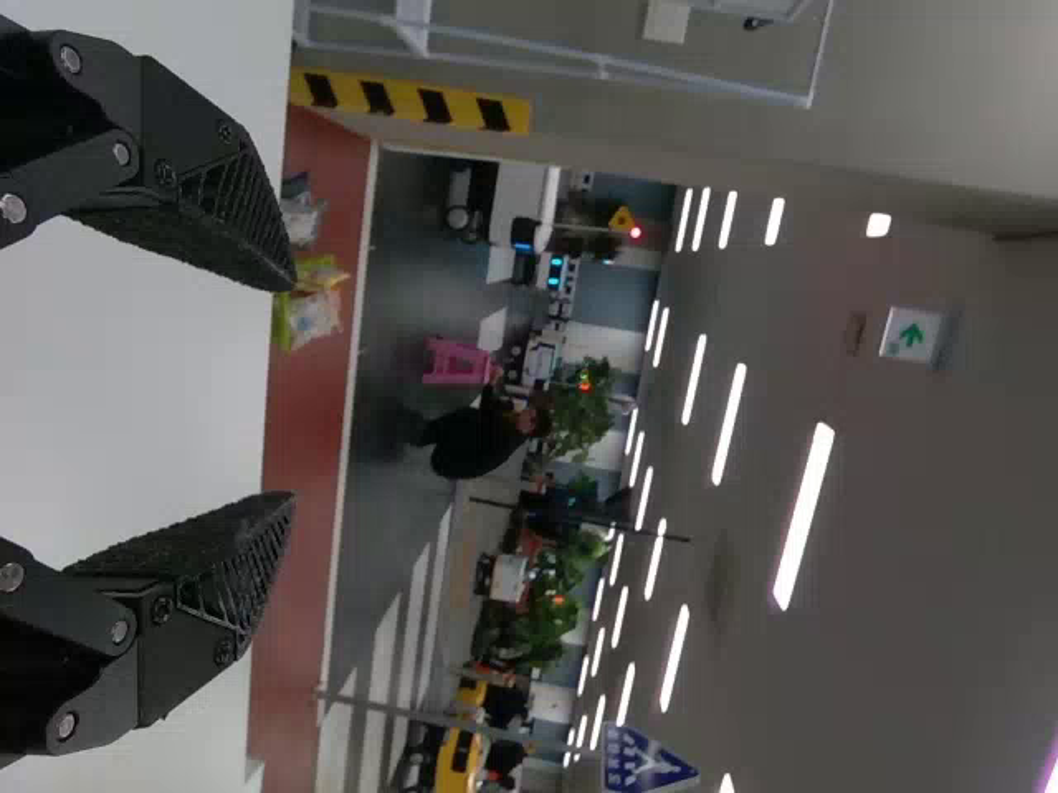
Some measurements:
Does the white sign near (913, 329) lie within pixel columns width / 2 to width?
=> yes
Suppose the image is rotated so its right edge becomes the top edge. Would the blue sign near (637, 764) be above or below the white sign near (913, 329)?
=> below
